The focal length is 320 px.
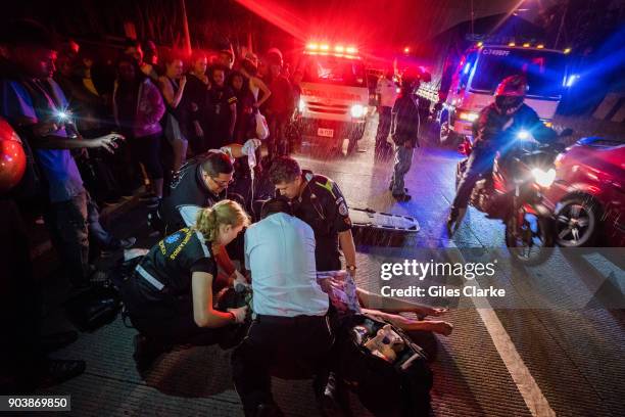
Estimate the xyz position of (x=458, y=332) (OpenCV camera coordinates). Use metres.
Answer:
(1.41, 1.20, 3.06)

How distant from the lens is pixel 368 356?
2.16 meters

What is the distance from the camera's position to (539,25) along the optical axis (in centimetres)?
1641

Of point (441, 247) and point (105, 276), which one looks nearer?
point (105, 276)

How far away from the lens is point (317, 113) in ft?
28.8

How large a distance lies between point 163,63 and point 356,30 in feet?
132

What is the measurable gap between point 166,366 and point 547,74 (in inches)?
440

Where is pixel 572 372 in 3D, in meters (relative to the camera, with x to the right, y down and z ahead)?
(2.23, 1.41, 2.71)

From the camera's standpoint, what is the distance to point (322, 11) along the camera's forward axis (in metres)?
31.0

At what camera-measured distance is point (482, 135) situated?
4.77 m

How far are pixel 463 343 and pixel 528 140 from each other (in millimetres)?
3361

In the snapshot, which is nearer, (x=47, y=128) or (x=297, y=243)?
(x=297, y=243)

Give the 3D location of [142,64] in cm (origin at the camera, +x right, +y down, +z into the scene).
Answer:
(-277, -234, 514)

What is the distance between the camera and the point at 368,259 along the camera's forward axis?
4.20 m

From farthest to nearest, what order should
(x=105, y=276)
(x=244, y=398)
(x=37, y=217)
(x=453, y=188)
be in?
(x=453, y=188) → (x=37, y=217) → (x=105, y=276) → (x=244, y=398)

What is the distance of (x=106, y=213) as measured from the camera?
4.54m

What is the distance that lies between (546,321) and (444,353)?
4.39ft

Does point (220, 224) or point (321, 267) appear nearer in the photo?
point (220, 224)

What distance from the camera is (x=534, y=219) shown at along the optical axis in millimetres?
4090

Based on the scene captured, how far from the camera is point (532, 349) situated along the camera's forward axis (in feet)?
9.61

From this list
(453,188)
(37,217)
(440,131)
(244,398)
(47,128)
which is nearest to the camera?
(244,398)

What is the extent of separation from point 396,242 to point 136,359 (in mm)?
3374

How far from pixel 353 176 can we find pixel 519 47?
6.26 meters
